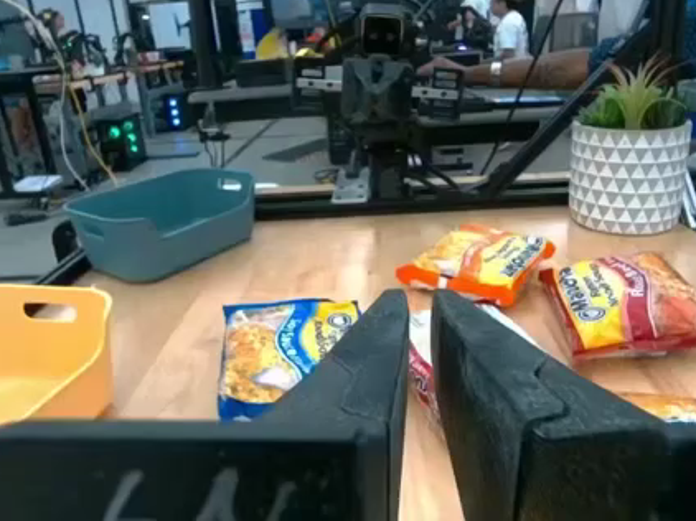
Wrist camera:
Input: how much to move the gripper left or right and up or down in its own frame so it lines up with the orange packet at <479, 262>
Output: 9 centimeters to the right, then 15 centimeters down
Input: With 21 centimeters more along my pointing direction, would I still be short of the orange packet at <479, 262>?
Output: yes
